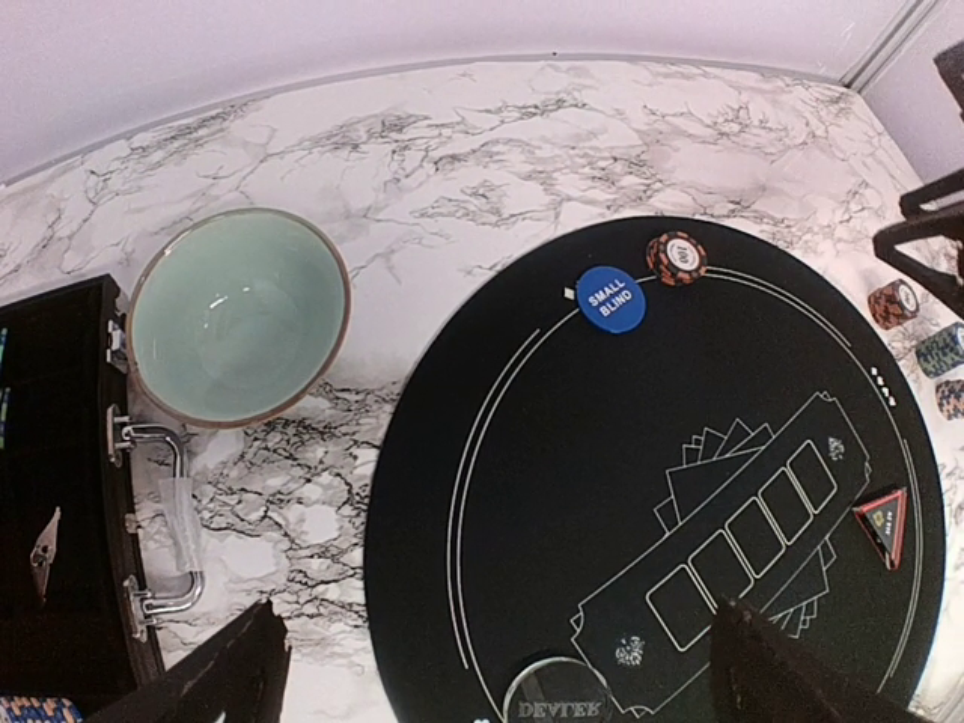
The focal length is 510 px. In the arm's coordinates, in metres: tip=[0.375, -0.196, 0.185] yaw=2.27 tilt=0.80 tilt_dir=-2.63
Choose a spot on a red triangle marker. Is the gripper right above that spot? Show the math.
Red triangle marker: at (881, 515)
Spot straight below the gripper: (438, 585)
Gap right in the image ≈ 0.335 m
Gap up in the image ≈ 0.013 m
Image right, in the arm's axes = (cos(yaw), sin(yaw)) = (cos(2.27), sin(2.27)) = (-0.644, 0.765)
Image up, in the arm's axes = (-sin(yaw), cos(yaw)) = (-0.765, -0.644)
Move = gap right · image right + gap up · image up = 0.335 · (-0.644, 0.765) + 0.013 · (-0.765, -0.644) = (-0.226, 0.248) m
New position = tip + move = (0.375, -0.196) + (-0.226, 0.248) = (0.149, 0.052) m
Distance to move = √((-0.226)² + 0.248²) = 0.336 m
Lined up (within 0.02 m)? 0.336 ≥ 0.02, so no
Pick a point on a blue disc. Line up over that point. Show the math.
Blue disc: at (610, 297)
Spot straight below the gripper: (438, 585)
Gap right in the image ≈ 0.110 m
Gap up in the image ≈ 0.176 m
Image right, in the arm's axes = (cos(yaw), sin(yaw)) = (cos(2.27), sin(2.27)) = (-0.644, 0.765)
Image up, in the arm's axes = (-sin(yaw), cos(yaw)) = (-0.765, -0.644)
Move = gap right · image right + gap up · image up = 0.110 · (-0.644, 0.765) + 0.176 · (-0.765, -0.644) = (-0.205, -0.029) m
New position = tip + move = (0.375, -0.196) + (-0.205, -0.029) = (0.170, -0.225) m
Distance to move = √((-0.205)² + (-0.029)²) = 0.207 m
Lined up before the move (within 0.02 m)? 0.207 ≥ 0.02, so no
